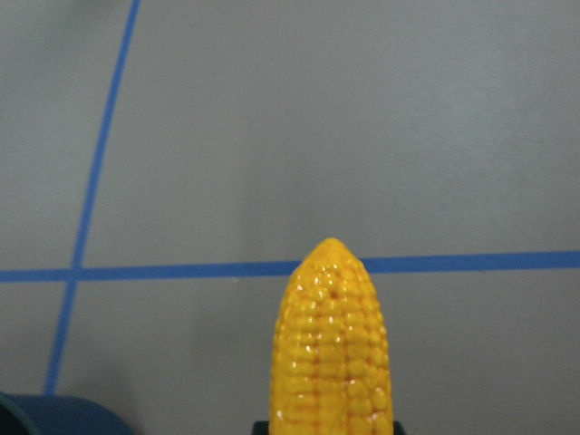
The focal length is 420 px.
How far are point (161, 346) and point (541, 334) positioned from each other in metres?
0.23

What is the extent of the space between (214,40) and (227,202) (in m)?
0.17

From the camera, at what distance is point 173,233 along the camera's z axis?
12.56 inches

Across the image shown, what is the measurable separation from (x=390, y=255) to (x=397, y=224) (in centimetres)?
2.2

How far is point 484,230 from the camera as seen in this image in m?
0.26

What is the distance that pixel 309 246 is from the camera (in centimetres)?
28.7

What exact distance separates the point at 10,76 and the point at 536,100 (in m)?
0.50

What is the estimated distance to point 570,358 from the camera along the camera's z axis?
224 mm

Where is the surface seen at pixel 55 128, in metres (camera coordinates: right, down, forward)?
(-0.224, -0.084, 0.398)

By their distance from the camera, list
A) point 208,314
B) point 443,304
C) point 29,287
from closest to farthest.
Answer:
point 443,304
point 208,314
point 29,287

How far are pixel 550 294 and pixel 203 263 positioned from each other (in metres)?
0.22

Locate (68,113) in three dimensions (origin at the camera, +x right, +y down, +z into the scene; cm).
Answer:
(-21.3, -9.8, 40.1)

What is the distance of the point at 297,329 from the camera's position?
0.13 meters

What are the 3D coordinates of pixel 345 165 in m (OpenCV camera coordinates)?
(0.040, -0.037, 0.304)

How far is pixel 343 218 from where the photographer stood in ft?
0.95

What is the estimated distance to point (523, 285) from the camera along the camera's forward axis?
0.797ft

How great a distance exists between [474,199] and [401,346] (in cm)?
10.5

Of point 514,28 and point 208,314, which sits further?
point 514,28

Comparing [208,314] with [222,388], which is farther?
[208,314]

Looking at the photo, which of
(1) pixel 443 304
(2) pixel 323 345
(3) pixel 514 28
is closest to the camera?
(2) pixel 323 345

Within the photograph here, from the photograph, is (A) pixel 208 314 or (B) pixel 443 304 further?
(A) pixel 208 314

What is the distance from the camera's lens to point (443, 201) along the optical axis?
0.27m

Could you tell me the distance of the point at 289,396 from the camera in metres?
0.12
